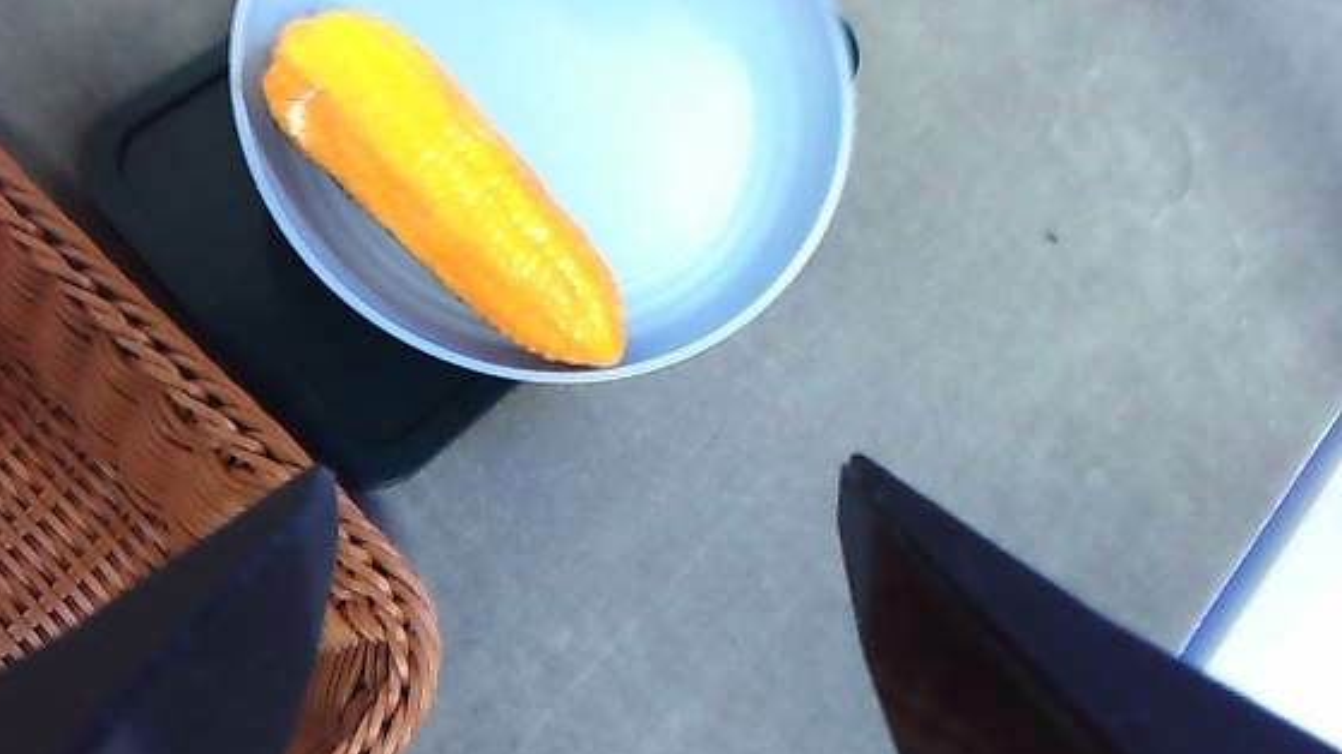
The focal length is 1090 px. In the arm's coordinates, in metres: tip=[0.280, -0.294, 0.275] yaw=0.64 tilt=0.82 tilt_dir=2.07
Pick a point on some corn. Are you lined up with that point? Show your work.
Corn: pixel (440, 186)
Spot straight below the gripper: (483, 665)
Gap right in the image ~ -0.022 m
Gap up in the image ~ 0.128 m
Image right, in the arm's axes = (cos(yaw), sin(yaw)) = (cos(0.64), sin(0.64)) = (0.802, 0.597)
Image up, in the arm's axes = (-sin(yaw), cos(yaw)) = (-0.597, 0.802)
Move = gap right * image right + gap up * image up = -0.022 * (0.802, 0.597) + 0.128 * (-0.597, 0.802) = (-0.094, 0.090) m
Target = tip + move = (0.280, -0.294) + (-0.094, 0.090) = (0.186, -0.204) m
Distance to move = sqrt((-0.094)**2 + 0.090**2) = 0.130 m
Lined up (within 0.02 m)? 0.130 >= 0.02, so no
